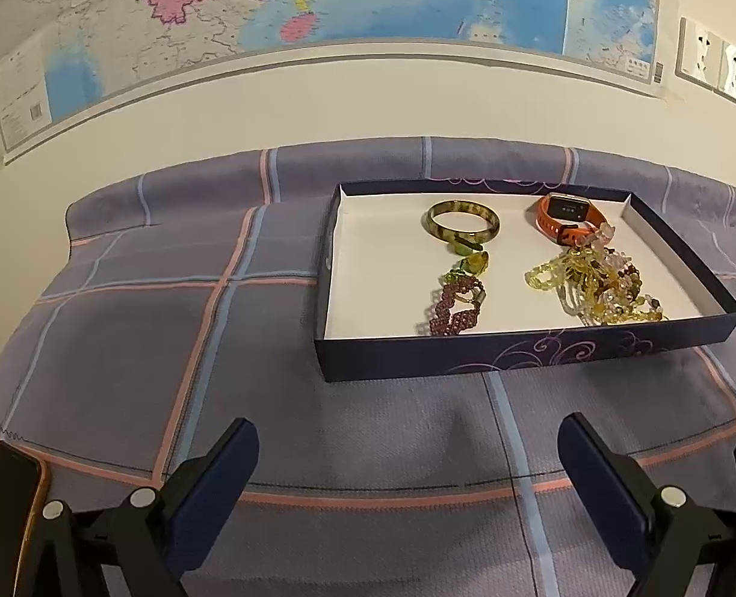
**Question:** What distance is the point at (x=410, y=466) from the camera at? In meters, please.
**Answer:** 0.153

**Question:** What distance is the point at (x=555, y=266) from the camera at? In meters, please.
**Answer:** 0.250

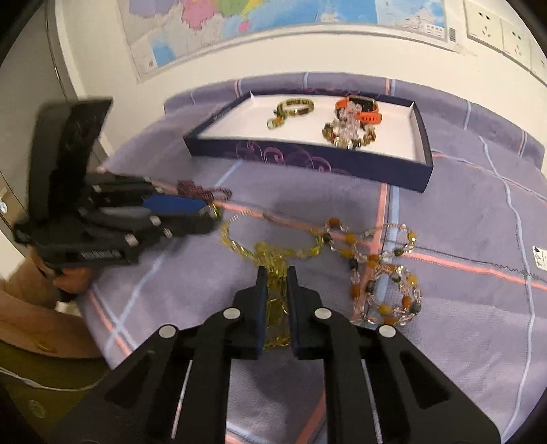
**Question:** What distance is the point at (x=426, y=284) from the camera at? In meters, please.
**Answer:** 0.110

**Question:** What distance is the point at (x=343, y=82) from the camera at? In meters, please.
**Answer:** 0.328

